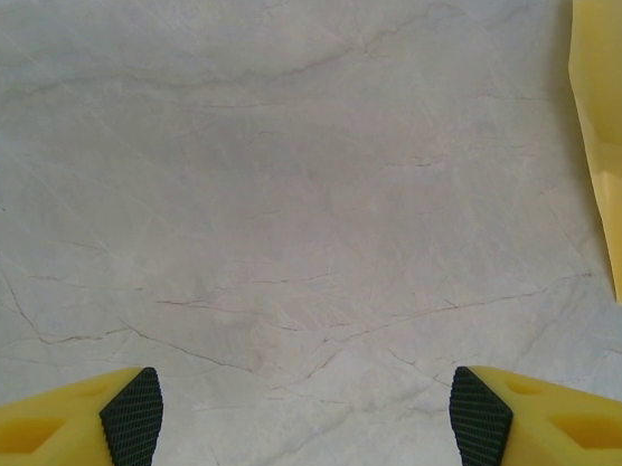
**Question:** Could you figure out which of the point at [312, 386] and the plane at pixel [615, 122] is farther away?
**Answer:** plane at pixel [615, 122]

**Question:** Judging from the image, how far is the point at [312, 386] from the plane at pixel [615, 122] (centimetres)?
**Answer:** 24.1

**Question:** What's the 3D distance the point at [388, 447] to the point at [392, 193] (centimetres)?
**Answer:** 13.0

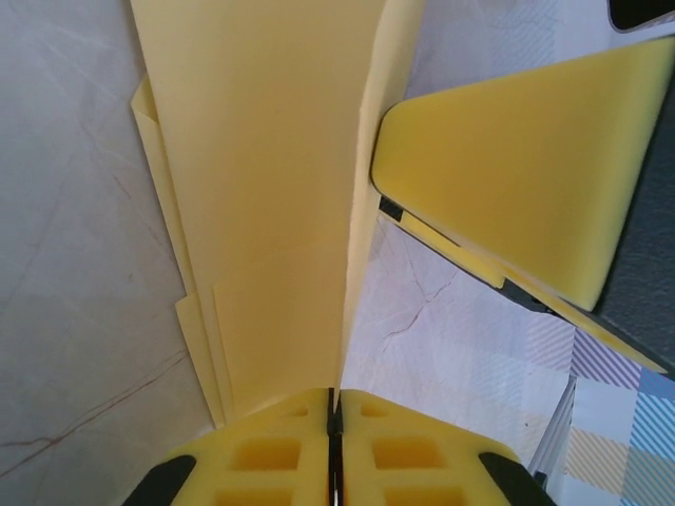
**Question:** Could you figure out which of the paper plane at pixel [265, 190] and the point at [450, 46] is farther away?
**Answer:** point at [450, 46]

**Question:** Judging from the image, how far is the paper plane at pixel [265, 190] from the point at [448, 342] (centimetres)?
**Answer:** 13.7

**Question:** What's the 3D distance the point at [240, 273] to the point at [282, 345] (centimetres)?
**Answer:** 2.4

